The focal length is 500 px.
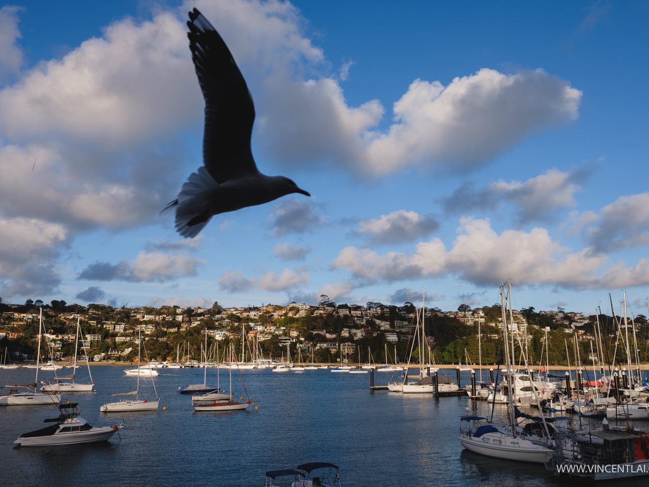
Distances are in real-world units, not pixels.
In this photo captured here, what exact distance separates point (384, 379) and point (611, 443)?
2311 inches

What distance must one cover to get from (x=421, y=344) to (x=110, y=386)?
128 ft

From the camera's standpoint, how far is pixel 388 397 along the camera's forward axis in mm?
48687

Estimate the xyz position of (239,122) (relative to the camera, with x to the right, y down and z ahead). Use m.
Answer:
(-0.55, -0.78, 3.26)

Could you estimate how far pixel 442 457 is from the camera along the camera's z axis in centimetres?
2329

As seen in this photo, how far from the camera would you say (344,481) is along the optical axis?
18959 millimetres

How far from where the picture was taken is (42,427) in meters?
32.2

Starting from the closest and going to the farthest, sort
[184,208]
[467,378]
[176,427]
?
[184,208], [176,427], [467,378]

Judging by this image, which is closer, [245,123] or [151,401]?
[245,123]

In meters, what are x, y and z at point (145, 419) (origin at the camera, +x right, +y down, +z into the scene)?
(-12.47, 12.21, 35.20)

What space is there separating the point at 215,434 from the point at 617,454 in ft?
68.3

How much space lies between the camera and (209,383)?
70.0 m

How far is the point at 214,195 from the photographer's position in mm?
3077

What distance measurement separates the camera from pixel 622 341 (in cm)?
3904

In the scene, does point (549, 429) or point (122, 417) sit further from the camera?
point (122, 417)

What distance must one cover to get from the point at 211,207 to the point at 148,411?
40.1 metres

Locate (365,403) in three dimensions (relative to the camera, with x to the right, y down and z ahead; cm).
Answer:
(367, 1421, 4437)

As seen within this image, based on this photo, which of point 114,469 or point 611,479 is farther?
point 114,469

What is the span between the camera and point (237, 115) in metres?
3.25

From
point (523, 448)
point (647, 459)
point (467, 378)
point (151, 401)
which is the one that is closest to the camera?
point (647, 459)

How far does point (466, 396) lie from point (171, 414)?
27.0m

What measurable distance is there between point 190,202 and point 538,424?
75.8 ft

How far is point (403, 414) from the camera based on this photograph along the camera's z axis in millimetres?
36910
